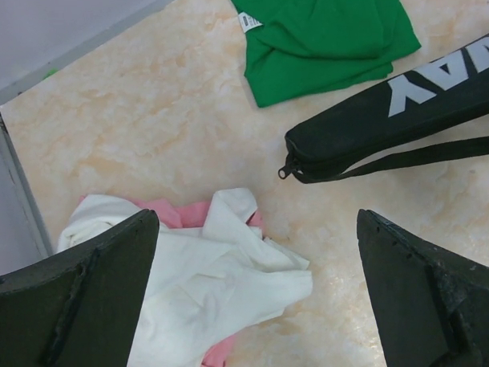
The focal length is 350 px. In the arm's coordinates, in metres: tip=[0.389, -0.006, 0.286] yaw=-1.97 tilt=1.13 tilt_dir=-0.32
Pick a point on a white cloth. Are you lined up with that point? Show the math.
White cloth: pixel (228, 278)
Going straight down, the gripper lands at: (293, 248)
Offset right in the picture ~ -0.067 m
Offset up in the picture ~ -0.032 m
Picture right, in the arm's axes = (cos(yaw), sin(yaw)) = (cos(-1.97), sin(-1.97)) = (-0.389, -0.921)
Picture up, in the arm's axes = (-sin(yaw), cos(yaw)) = (0.921, -0.389)
Move = offset right * picture right + offset up * picture up = -0.067 * (-0.389, -0.921) + (-0.032) * (0.921, -0.389) = (-0.003, 0.074) m
Goal = tip + move = (0.389, -0.006) + (-0.003, 0.074) = (0.386, 0.068) m
Length of the move = sqrt((-0.003)**2 + 0.074**2) = 0.074 m
Lined up (within 0.02 m)? 0.074 >= 0.02, so no
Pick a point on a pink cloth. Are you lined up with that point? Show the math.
Pink cloth: pixel (187, 216)
Going straight down, the gripper lands at: (293, 248)
Offset right in the picture ~ -0.125 m
Offset up in the picture ~ 0.037 m
Picture right, in the arm's axes = (cos(yaw), sin(yaw)) = (cos(-1.97), sin(-1.97)) = (-0.389, -0.921)
Picture up, in the arm's axes = (-sin(yaw), cos(yaw)) = (0.921, -0.389)
Move = offset right * picture right + offset up * picture up = -0.125 * (-0.389, -0.921) + 0.037 * (0.921, -0.389) = (0.083, 0.101) m
Goal = tip + move = (0.389, -0.006) + (0.083, 0.101) = (0.472, 0.095) m
Length of the move = sqrt(0.083**2 + 0.101**2) = 0.131 m
Lined up (within 0.02 m)? 0.131 >= 0.02, so no
